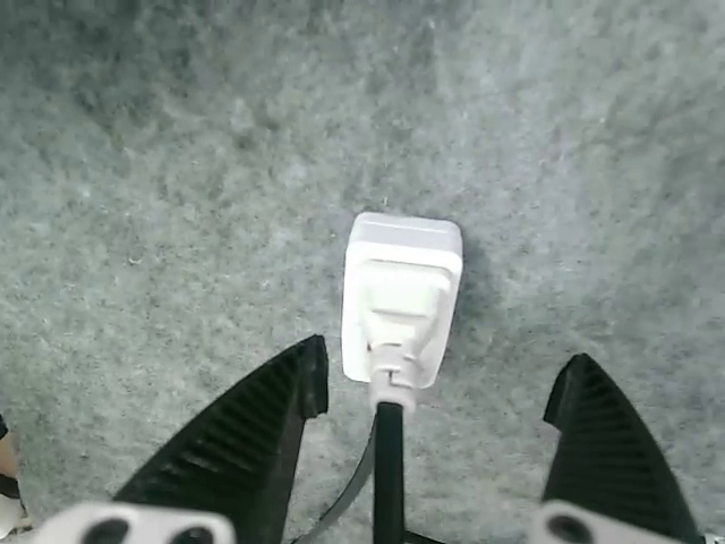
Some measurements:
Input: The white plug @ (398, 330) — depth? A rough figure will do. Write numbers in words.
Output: twelve centimetres
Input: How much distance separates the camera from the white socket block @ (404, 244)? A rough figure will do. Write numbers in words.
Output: thirteen centimetres
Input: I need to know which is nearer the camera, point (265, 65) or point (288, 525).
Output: point (265, 65)
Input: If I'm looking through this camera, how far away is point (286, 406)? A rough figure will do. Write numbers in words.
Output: ten centimetres
